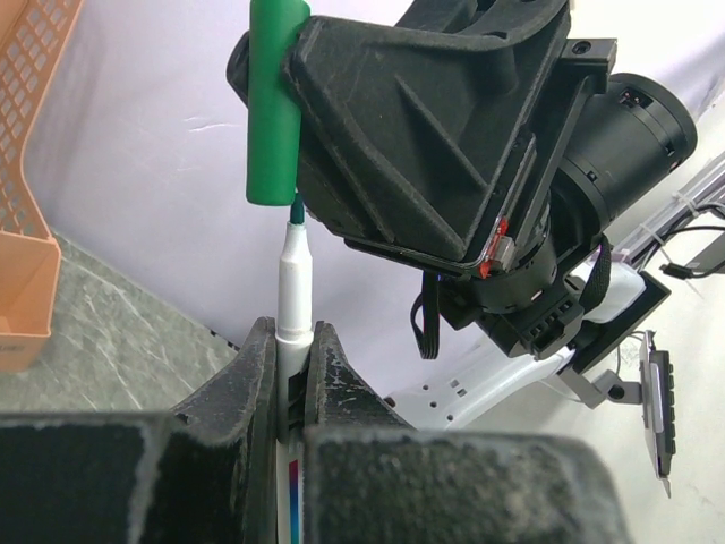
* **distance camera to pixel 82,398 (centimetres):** 40.0
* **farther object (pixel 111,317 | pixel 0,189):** pixel 111,317
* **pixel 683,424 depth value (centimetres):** 126.7
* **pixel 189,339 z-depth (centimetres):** 58.7
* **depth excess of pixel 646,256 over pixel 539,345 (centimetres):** 42.1
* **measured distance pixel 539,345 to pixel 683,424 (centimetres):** 123.8
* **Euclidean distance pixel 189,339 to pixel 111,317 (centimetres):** 10.4
